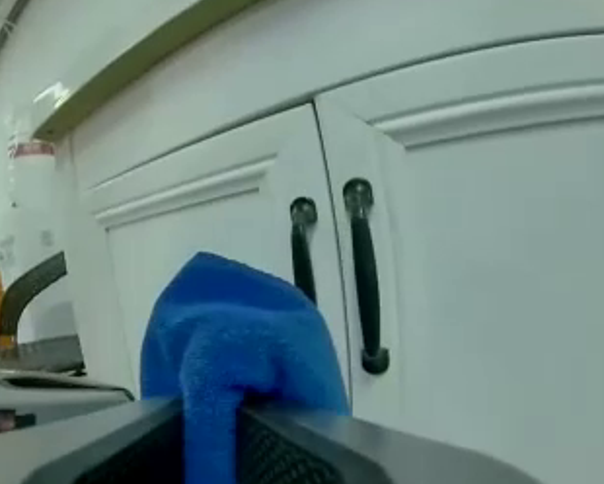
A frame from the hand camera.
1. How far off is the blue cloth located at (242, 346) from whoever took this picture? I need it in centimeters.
Around 9.7 cm.
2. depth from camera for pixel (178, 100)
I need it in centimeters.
Looks like 22.8 cm.
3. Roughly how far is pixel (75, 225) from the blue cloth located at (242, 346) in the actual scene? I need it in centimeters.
Estimated: 32.1 cm.
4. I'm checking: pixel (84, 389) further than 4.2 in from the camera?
Yes.
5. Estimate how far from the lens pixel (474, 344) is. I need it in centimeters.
Around 17.8 cm.
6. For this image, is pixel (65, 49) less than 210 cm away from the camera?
Yes.
